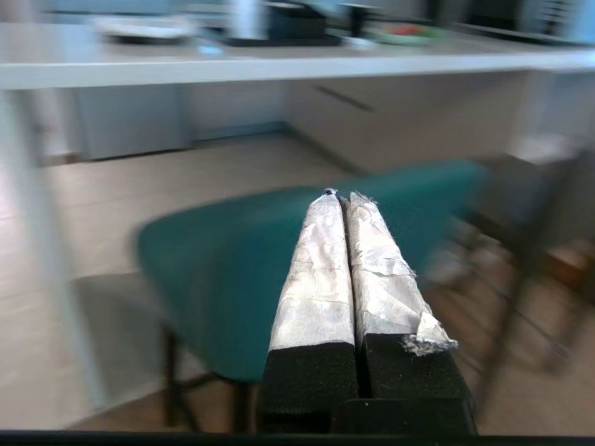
Operator: Check whether the teal stool at (218, 273) lies at a greater depth than point (88, 233).
[1] No
[2] Yes
Robot: 1
Operator: Looking at this photo, what's the depth of point (550, 34)?
[1] 4.55 m
[2] 1.45 m
[3] 2.57 m
[4] 0.82 m
Robot: 2
Operator: Estimate the true distance between point (150, 179) and the teal stool at (218, 273).
[1] 0.55 m
[2] 0.85 m
[3] 1.30 m
[4] 1.99 m
Robot: 4
Operator: please estimate depth for point (90, 170)
[1] 3.79 m
[2] 6.30 m
[3] 10.46 m
[4] 2.28 m
Robot: 4
